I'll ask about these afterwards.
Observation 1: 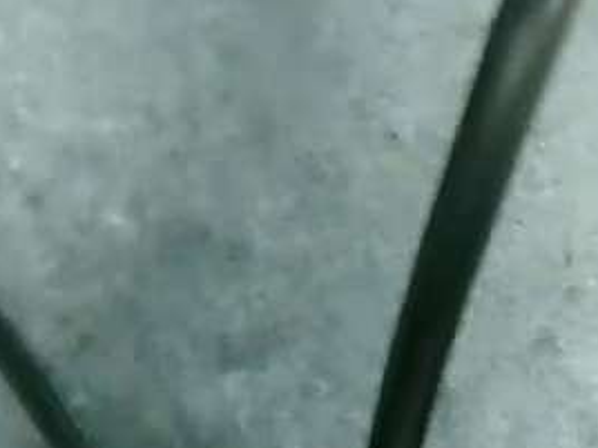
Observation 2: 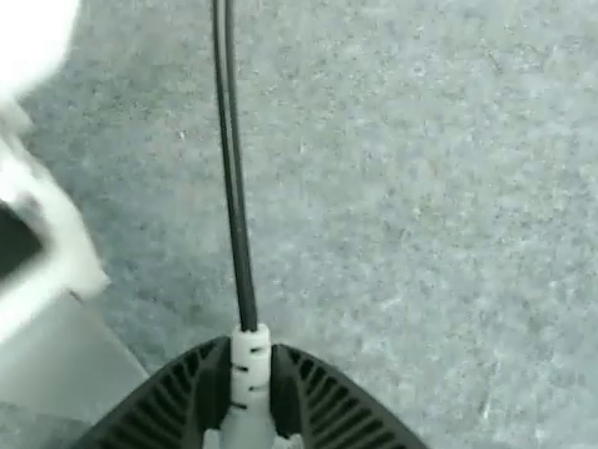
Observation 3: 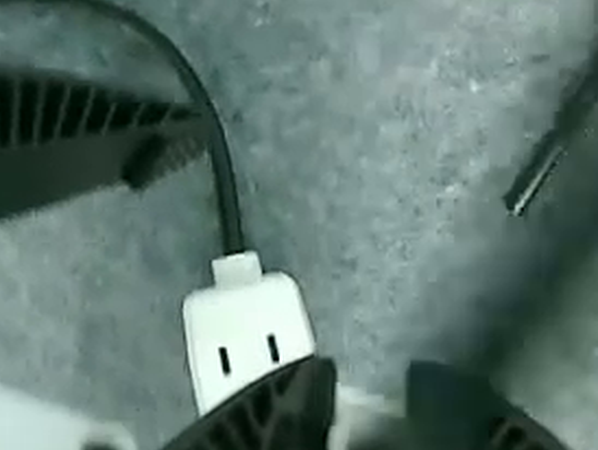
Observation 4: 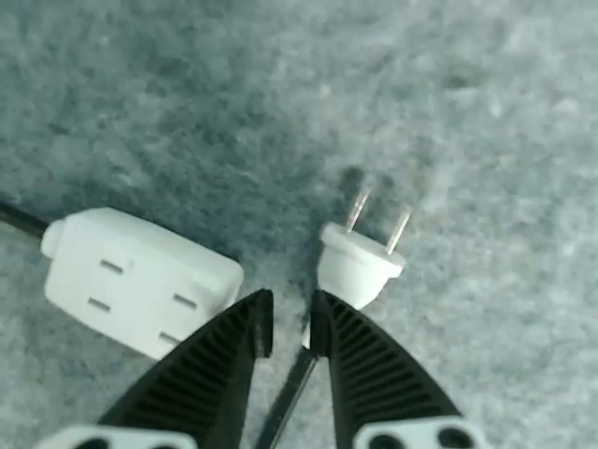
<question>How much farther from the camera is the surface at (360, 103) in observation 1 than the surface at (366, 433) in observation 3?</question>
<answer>74 millimeters</answer>
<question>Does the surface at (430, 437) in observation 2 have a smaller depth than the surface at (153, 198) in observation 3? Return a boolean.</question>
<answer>True</answer>
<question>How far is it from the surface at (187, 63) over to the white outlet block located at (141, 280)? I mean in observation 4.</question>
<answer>~59 millimeters</answer>
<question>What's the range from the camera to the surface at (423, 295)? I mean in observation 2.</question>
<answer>~254 millimeters</answer>
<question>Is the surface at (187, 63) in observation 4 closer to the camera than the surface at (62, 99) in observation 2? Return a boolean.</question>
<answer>True</answer>
